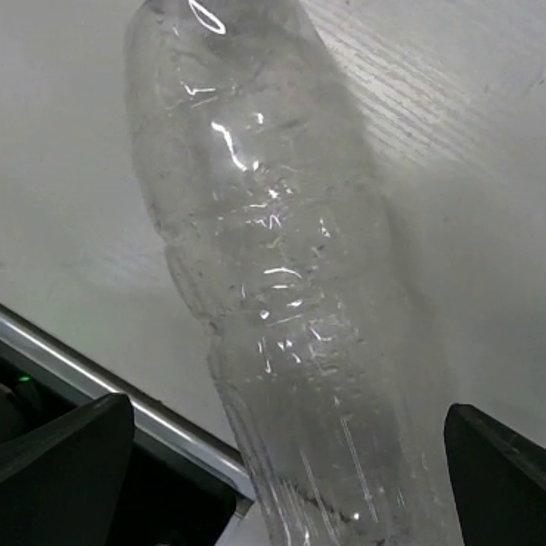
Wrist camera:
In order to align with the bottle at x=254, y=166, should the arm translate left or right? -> For the bottle at x=254, y=166, it's left.
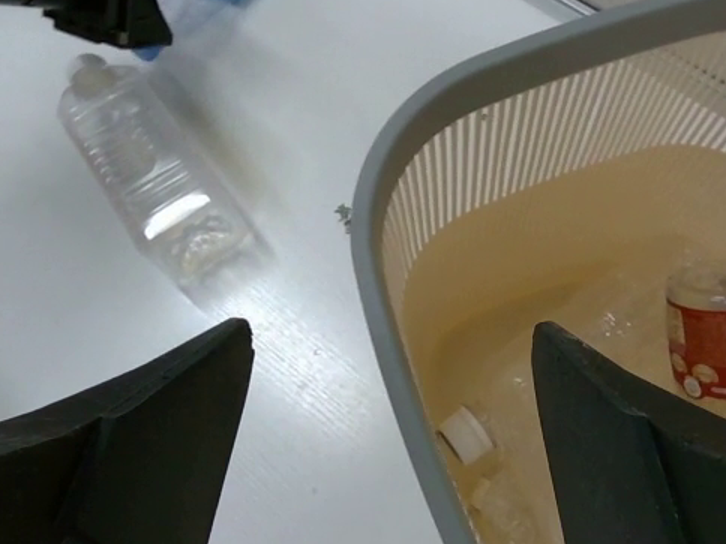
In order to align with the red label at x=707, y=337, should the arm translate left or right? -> For the red label at x=707, y=337, it's right.
